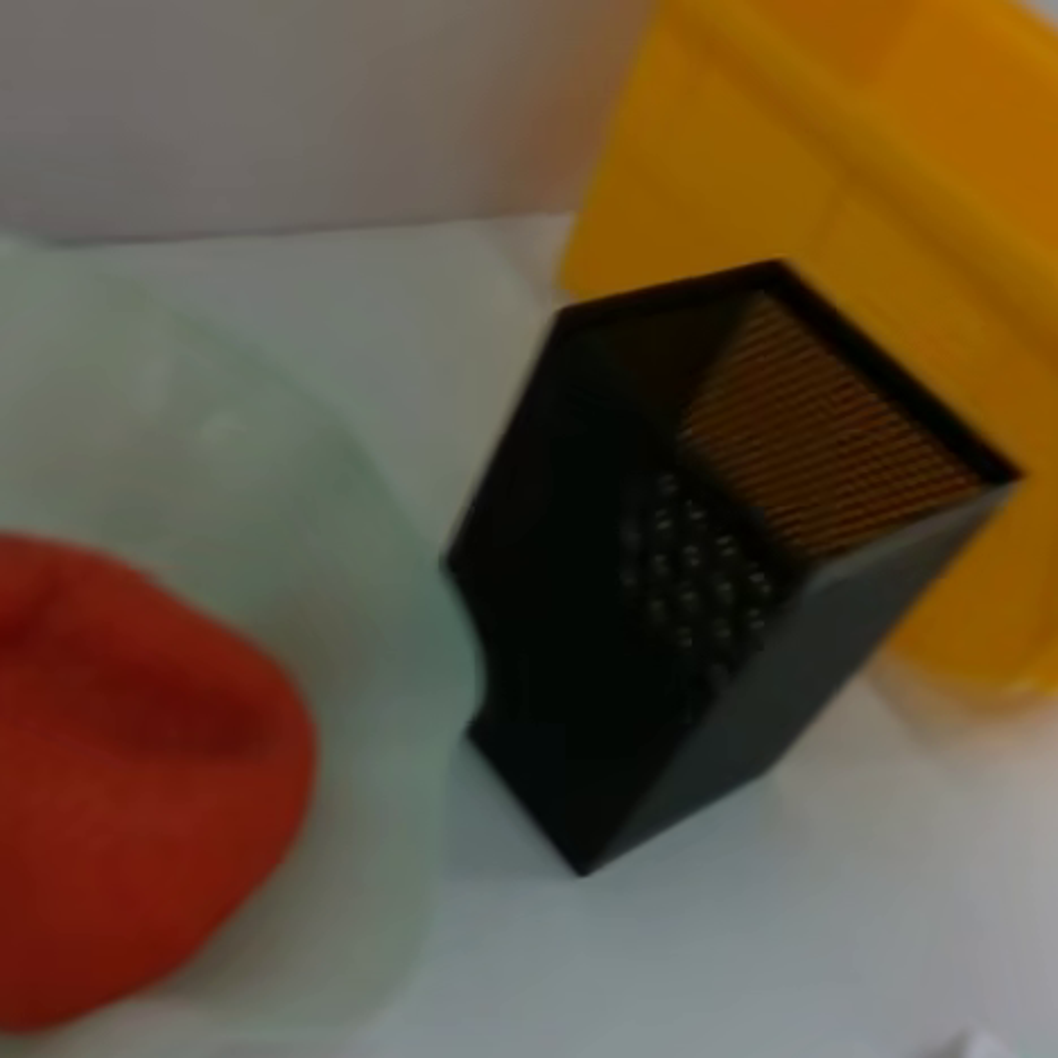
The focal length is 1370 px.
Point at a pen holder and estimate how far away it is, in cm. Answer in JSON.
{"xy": [697, 591], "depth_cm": 25.2}
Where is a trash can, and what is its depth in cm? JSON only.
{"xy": [900, 270], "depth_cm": 34.5}
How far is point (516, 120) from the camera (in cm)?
45.6
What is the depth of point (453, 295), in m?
0.444
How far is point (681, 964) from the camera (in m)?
0.300
